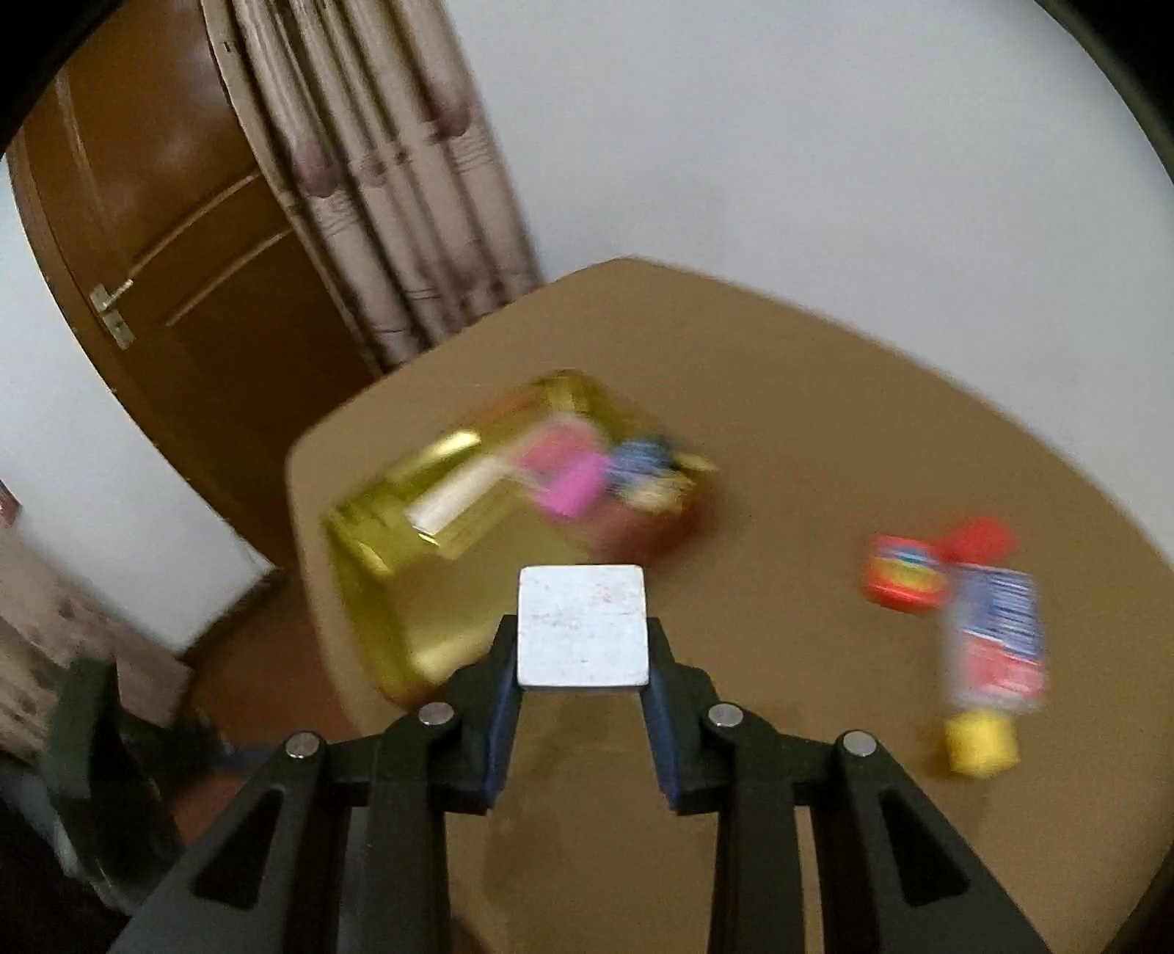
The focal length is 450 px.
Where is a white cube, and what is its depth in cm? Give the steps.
Pixel: (580, 617)
Edge pixels: (518, 627), (646, 627)
Size in pixels = 646 − 518 = 128 px
Physical size ≈ 2.9 cm
Depth = focal length × physical size / size in pixels = 450 × 2.9 / 128 = 10.2 cm
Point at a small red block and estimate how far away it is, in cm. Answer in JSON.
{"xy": [902, 577], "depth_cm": 23.8}
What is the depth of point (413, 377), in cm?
51.6
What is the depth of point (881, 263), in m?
0.364
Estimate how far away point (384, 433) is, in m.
0.461
